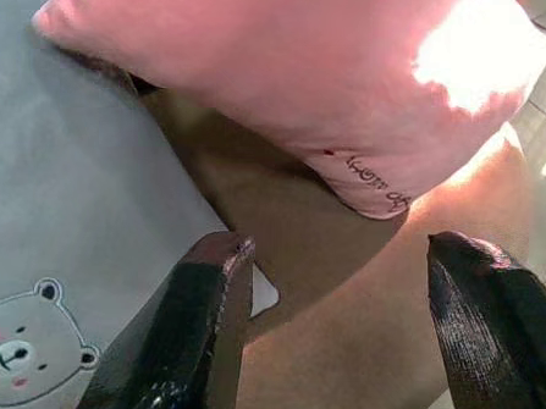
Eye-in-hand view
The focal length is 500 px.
range to the point at [319, 399] - 17.0 inches.
the point at [319, 399] to the point at [411, 308] dist - 4.9 inches.
far object the point at [259, 335] vs the point at [106, 143] - The point at [259, 335].
d(the point at [208, 387], the point at [1, 28]) - 14.0 inches.
the point at [1, 28] depth value - 13.4 inches.
sensor-to-point at [400, 300] distance - 18.6 inches.
